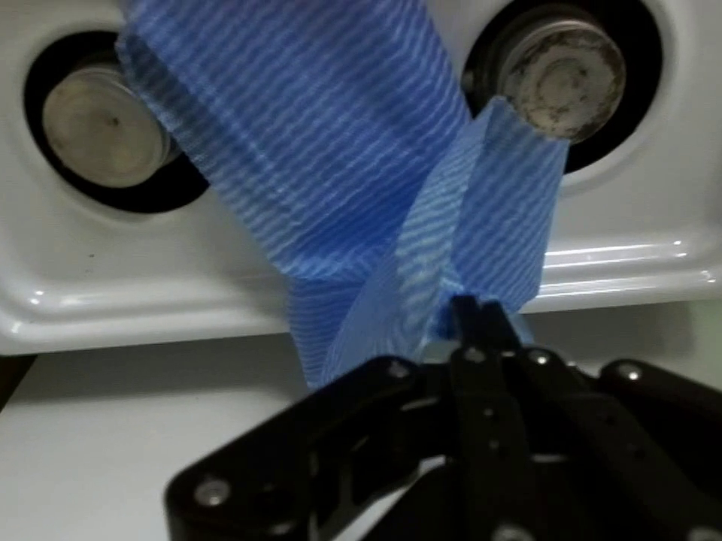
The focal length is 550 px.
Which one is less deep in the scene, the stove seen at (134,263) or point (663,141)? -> point (663,141)
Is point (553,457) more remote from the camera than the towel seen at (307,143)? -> no
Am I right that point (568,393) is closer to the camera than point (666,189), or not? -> yes
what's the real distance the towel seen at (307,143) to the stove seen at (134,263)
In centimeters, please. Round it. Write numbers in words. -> fourteen centimetres
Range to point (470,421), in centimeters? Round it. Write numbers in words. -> ten centimetres
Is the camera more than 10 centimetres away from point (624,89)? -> yes
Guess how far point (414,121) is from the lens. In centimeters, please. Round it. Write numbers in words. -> twenty-eight centimetres
